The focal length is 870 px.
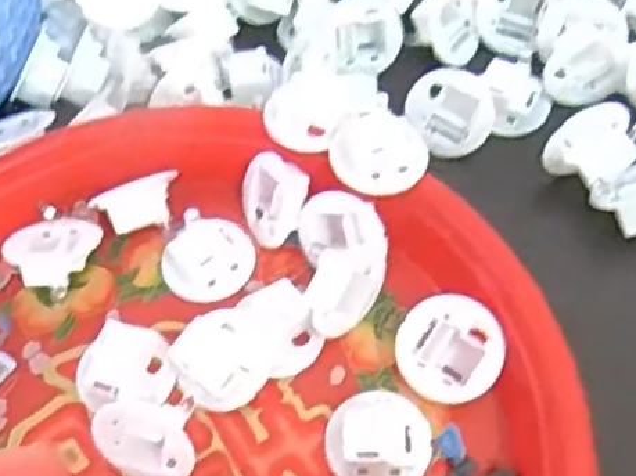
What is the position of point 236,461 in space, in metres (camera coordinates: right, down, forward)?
(-0.026, 0.071, 0.277)

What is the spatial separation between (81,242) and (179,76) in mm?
77

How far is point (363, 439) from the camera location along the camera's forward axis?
266 millimetres

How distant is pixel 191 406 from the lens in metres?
0.276

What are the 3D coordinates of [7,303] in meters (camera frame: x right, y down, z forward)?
(-0.111, 0.024, 0.308)

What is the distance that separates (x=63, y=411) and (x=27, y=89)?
13.5 cm

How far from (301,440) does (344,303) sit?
1.85 inches

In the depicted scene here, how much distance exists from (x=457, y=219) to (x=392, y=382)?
0.197 ft

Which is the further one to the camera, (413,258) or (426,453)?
(413,258)

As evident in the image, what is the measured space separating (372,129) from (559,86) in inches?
3.63

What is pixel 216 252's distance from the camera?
30.7 cm

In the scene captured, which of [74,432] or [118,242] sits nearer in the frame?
[74,432]

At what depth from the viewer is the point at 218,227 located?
1.027ft

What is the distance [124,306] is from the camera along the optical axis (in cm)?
30.5

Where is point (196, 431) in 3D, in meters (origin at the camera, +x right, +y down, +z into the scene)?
(-0.039, 0.063, 0.280)

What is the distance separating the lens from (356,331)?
29.9 cm

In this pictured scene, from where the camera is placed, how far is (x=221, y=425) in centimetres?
28.3

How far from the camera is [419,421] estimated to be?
280 millimetres

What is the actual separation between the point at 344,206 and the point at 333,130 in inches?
1.13

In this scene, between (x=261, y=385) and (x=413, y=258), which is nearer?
(x=261, y=385)

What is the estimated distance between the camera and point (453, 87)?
13.03 inches
